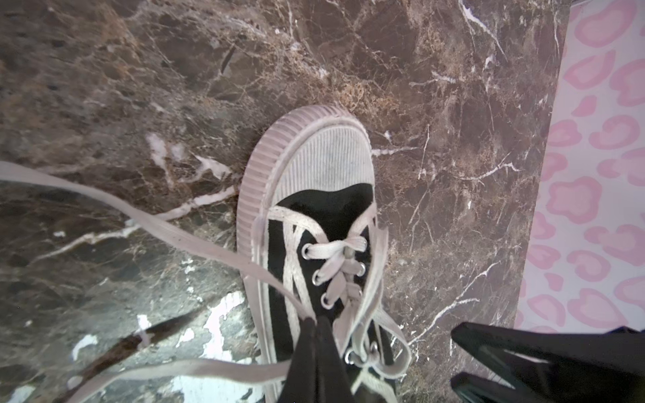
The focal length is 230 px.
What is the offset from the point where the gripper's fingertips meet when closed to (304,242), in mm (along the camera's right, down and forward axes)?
(-4, -28, 38)

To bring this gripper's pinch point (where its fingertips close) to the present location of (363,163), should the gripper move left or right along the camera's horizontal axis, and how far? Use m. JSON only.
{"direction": "right", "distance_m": 0.033}

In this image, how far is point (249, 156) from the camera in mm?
147

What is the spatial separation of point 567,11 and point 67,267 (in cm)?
74.0

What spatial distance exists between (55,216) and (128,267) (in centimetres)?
3.8

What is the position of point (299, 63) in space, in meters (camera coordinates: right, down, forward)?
(-0.010, -0.088, 0.156)

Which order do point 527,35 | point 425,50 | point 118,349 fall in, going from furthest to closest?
point 527,35
point 425,50
point 118,349

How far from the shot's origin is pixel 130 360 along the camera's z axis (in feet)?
0.419

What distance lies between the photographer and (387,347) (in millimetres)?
149

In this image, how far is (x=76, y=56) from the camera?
3.96 inches

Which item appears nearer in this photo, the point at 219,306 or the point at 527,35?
the point at 219,306

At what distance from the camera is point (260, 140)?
5.28 inches

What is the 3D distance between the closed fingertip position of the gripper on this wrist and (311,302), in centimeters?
3.6

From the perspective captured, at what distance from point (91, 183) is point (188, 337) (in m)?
0.099

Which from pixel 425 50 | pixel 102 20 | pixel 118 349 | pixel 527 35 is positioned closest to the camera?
pixel 102 20

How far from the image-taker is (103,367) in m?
0.122

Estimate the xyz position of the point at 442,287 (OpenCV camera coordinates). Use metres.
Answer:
(0.178, 0.111, 0.310)

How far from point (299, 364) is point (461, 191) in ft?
1.018

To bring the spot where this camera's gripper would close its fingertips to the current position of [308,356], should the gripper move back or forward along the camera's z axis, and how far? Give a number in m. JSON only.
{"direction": "back", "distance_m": 0.023}

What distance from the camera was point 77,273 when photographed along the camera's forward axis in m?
0.111

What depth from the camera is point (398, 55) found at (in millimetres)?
204

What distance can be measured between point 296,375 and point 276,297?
2.55 inches

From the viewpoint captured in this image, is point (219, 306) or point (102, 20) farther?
point (219, 306)

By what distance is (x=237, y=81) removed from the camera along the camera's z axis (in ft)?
0.448

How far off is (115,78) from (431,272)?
0.335m

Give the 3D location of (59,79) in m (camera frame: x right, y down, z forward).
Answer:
(-0.111, -0.050, 0.099)
